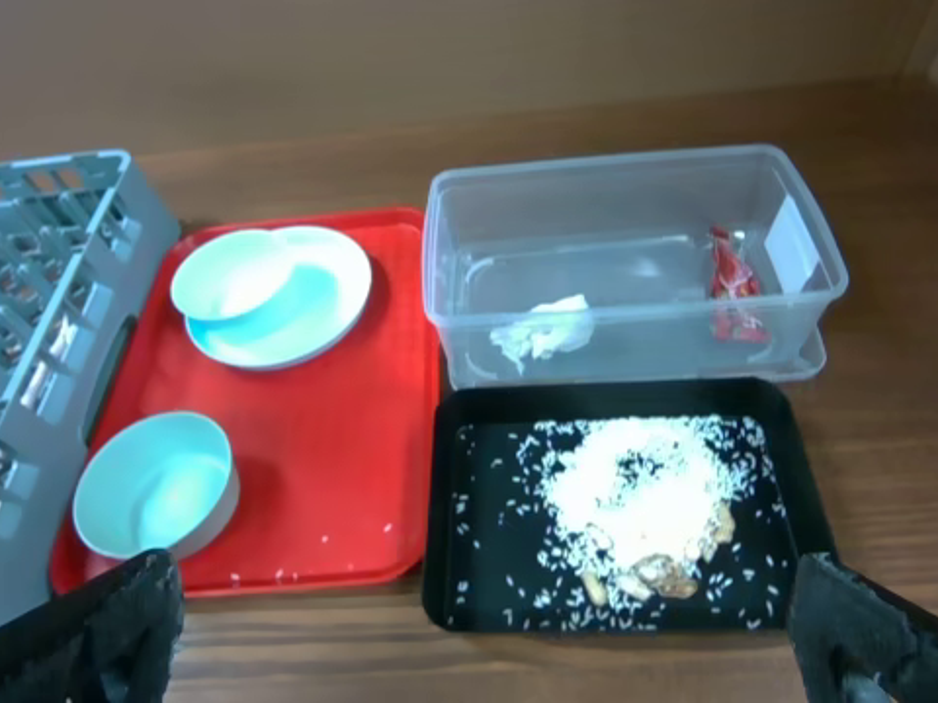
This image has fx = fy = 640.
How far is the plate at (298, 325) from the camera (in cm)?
62.5
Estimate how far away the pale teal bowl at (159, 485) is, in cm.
48.2
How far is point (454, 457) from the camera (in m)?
0.51
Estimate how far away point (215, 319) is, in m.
0.57
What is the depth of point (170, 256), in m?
0.68
